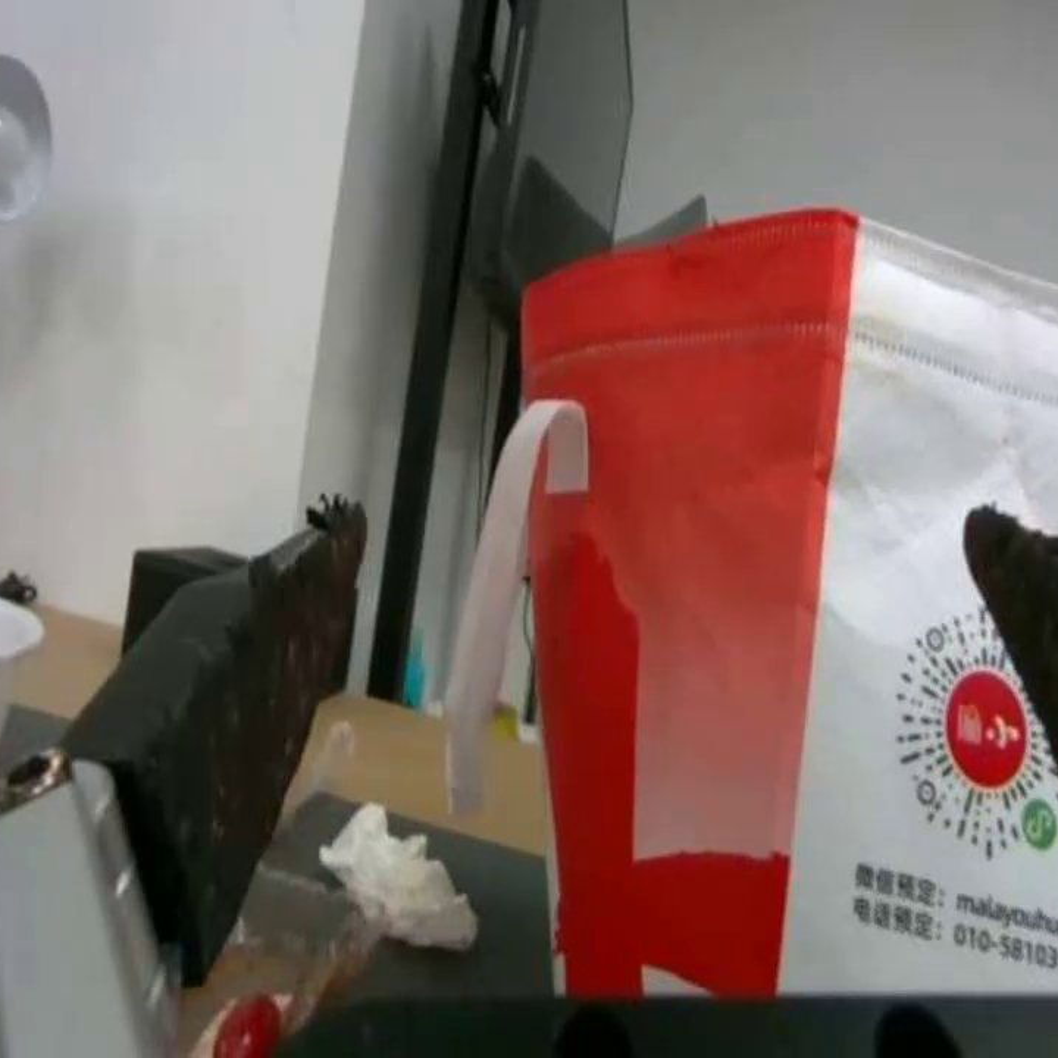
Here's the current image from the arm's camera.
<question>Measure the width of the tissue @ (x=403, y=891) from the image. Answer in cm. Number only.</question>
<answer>5.4</answer>
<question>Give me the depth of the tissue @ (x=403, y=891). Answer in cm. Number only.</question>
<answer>44.4</answer>
